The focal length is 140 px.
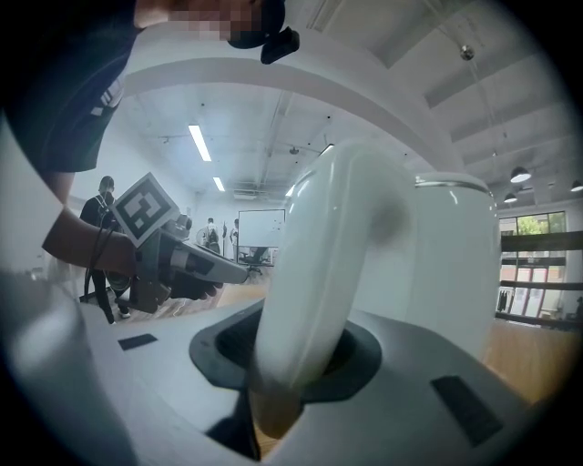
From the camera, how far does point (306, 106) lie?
2.196 meters

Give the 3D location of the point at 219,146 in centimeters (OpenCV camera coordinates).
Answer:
(-195.4, -232.0, 316.9)

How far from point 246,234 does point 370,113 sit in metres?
3.137

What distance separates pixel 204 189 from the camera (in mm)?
5280

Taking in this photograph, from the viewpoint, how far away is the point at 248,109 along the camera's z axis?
87.07 inches

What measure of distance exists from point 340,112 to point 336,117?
16.2cm

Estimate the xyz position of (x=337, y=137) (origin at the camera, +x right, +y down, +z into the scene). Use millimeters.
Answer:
(1184, -2362, 3007)

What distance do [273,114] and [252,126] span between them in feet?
1.939

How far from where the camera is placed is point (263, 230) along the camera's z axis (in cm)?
315.4

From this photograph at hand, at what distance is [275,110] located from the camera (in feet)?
7.246

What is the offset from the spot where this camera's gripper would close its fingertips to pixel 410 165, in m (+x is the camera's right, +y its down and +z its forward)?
(3.940, -2.203, 3.299)

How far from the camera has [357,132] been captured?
2737mm

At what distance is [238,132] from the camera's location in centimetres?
279.5

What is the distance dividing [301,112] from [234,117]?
1466 mm

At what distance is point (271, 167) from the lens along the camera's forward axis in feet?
14.244

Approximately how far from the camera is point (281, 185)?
549.3cm

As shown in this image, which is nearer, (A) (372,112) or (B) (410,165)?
(A) (372,112)

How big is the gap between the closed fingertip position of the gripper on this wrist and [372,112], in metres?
1.572

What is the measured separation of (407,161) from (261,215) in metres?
4.776

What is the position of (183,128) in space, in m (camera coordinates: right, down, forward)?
(-2.690, -2.545, 2.412)

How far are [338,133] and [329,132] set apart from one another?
0.233 metres
